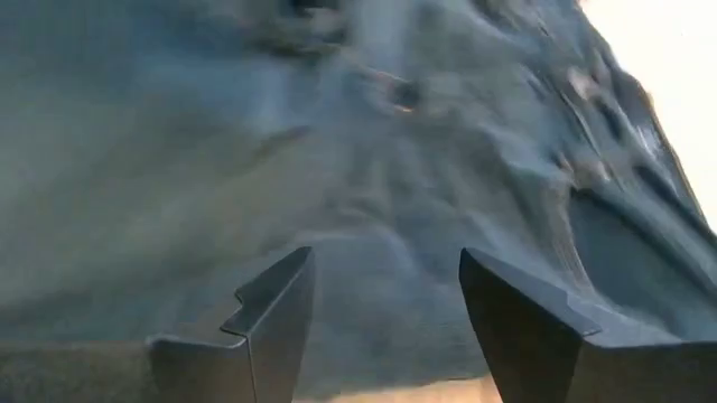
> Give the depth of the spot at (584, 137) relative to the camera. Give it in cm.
27 centimetres
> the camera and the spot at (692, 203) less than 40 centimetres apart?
yes
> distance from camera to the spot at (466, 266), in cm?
10 centimetres
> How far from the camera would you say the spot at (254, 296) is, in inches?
3 inches
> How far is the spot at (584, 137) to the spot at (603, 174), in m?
0.03 metres
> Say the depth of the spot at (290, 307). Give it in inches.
3 inches
